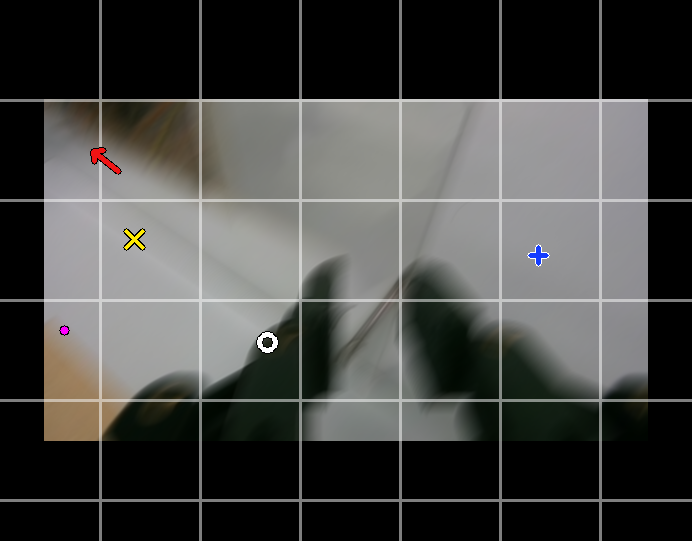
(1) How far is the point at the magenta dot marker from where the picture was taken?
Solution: It's 15.9cm away.
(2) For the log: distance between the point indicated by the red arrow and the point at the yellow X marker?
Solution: It comes to 11.5cm.
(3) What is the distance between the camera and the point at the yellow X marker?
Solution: The depth is 19.2cm.
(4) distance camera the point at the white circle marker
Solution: 7.0cm, roughly.
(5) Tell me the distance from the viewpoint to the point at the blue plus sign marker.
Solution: Somewhere near 17.7cm.
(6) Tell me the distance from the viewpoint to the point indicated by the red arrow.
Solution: The depth is 24.4cm.
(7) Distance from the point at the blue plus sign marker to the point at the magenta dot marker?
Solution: My estimate is 26.1cm.
